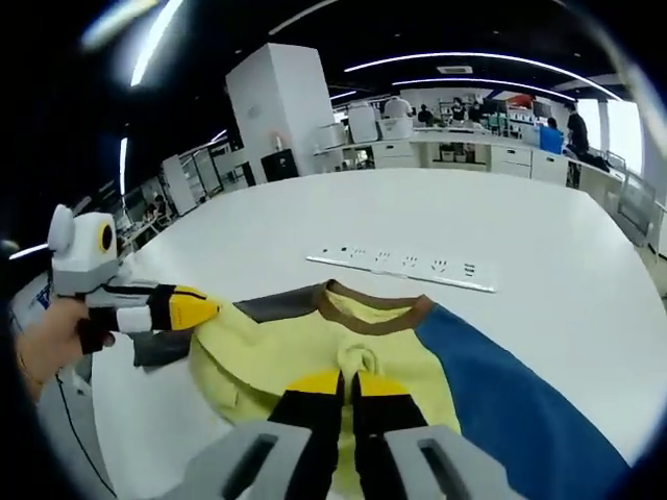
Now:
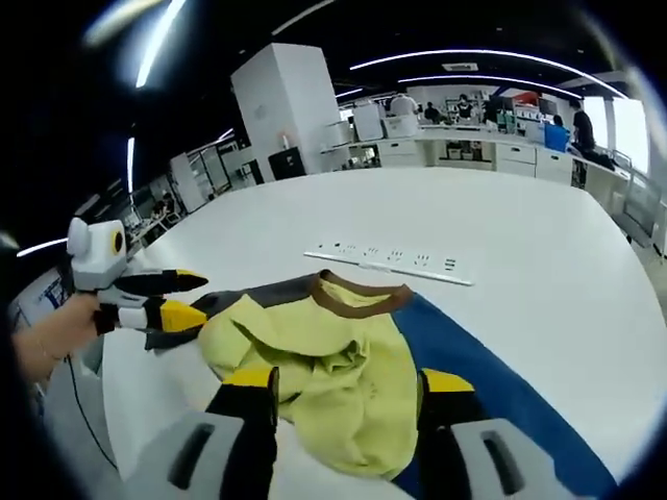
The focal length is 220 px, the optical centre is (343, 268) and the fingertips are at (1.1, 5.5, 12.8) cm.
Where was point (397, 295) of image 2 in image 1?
[417, 307]
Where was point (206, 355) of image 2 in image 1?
[198, 377]
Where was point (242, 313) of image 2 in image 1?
[237, 329]
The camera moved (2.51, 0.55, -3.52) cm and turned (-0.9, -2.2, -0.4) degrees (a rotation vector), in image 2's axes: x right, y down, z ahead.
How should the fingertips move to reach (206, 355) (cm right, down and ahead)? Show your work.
In image 1: (198, 377)
Lens distortion: too large to triangulate
Depth ≈ 22.1 cm
Right of the camera ≈ -17.2 cm
Down from the camera ≈ 11.0 cm
From the fingertips = (right, down, depth) - fingertips = (-17.2, 11.0, 22.1) - (1.1, 5.5, 12.8) = (-18.3, 5.5, 9.3) cm
Between the fingers? no
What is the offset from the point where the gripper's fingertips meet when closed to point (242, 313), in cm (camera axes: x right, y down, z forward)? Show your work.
In image 1: (237, 329)
Lens distortion: too large to triangulate
Depth ≈ 24.7 cm
Right of the camera ≈ -12.5 cm
Down from the camera ≈ 5.5 cm
From the fingertips = (right, down, depth) - fingertips = (-12.5, 5.5, 24.7) - (1.1, 5.5, 12.8) = (-13.6, 0.0, 11.9) cm
Between the fingers? no
